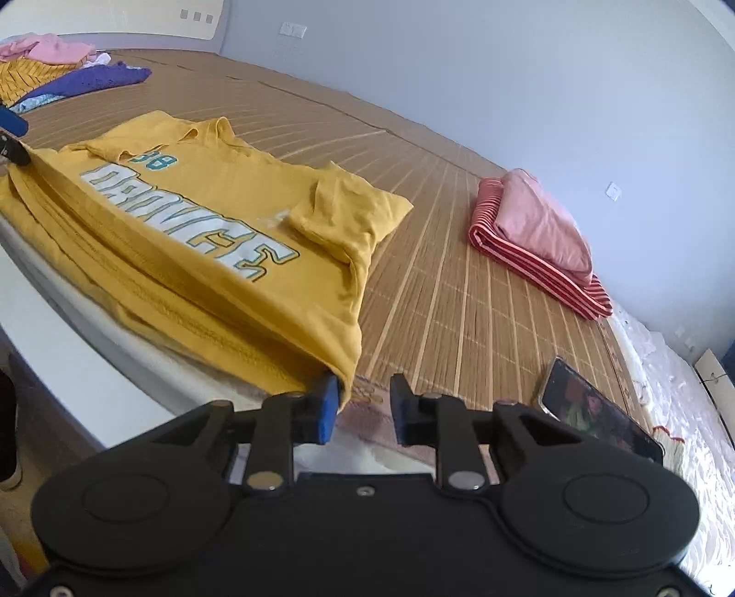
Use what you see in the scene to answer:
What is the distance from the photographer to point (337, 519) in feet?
0.154

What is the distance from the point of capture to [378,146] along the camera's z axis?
0.622 m

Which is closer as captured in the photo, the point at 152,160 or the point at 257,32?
the point at 152,160

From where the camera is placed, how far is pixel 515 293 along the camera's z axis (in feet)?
1.059

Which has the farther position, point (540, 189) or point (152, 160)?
point (540, 189)

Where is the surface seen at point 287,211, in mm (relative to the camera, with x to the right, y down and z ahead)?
(-63, -76, 269)

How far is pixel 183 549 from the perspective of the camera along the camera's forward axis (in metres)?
0.035

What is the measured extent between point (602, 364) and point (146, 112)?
667mm

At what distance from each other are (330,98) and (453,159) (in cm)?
48.5

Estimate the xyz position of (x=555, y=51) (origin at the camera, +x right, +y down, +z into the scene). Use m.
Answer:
(0.982, -1.298, 1.179)

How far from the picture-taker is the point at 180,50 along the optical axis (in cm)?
124.8

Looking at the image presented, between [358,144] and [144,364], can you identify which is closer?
[144,364]

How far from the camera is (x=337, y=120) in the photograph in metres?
0.712

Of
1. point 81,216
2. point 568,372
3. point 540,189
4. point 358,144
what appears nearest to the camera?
point 81,216

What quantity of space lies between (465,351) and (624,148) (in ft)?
6.485

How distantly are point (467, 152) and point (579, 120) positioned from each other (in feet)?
2.466

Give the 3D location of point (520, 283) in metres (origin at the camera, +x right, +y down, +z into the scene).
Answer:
(0.172, -0.022, 0.349)

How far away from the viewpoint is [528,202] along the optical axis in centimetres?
37.4

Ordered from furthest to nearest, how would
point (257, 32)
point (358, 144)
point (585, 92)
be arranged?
point (257, 32)
point (585, 92)
point (358, 144)

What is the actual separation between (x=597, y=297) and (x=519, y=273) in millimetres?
112

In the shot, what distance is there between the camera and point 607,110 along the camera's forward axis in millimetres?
1256

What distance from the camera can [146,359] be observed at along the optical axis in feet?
0.435

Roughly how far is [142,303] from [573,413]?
26.9 centimetres
